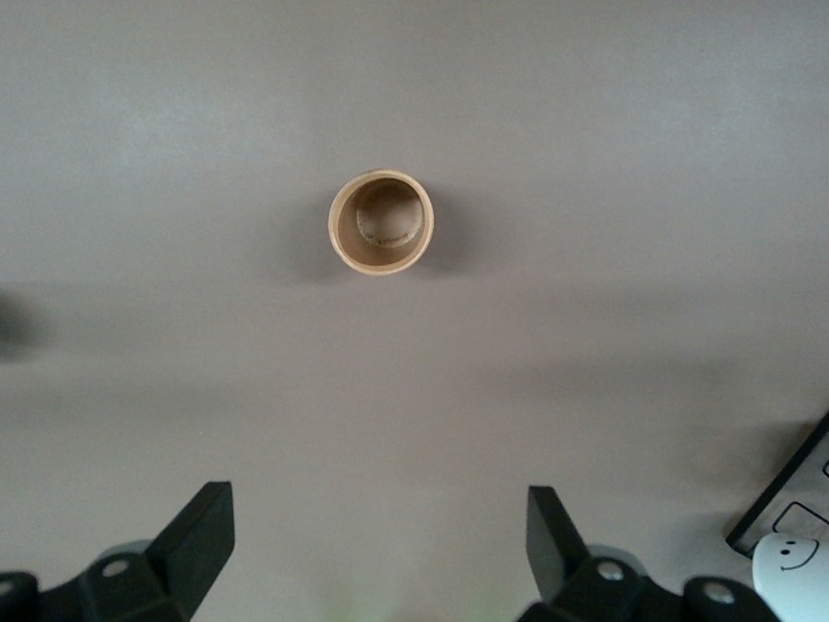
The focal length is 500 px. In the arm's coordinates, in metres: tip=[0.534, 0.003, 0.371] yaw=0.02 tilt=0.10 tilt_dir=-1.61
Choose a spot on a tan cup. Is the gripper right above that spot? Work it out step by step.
Tan cup: at (381, 219)
Where the gripper would land: (405, 294)
Offset right in the picture ≈ -0.022 m
Offset up in the picture ≈ 0.078 m
Picture right, in the arm's axes = (cos(yaw), sin(yaw)) = (cos(0.02), sin(0.02)) = (1.000, 0.020)
Picture up, in the arm's axes = (-sin(yaw), cos(yaw)) = (-0.020, 1.000)
Move = offset right × picture right + offset up × picture up = -0.022 × (1.000, 0.020) + 0.078 × (-0.020, 1.000) = (-0.024, 0.078) m
Target = tip + move = (0.534, 0.003) + (-0.024, 0.078) = (0.510, 0.081) m
Length of the move = √((-0.024)² + 0.078²) = 0.082 m
Lined up (within 0.02 m)? 0.082 ≥ 0.02, so no
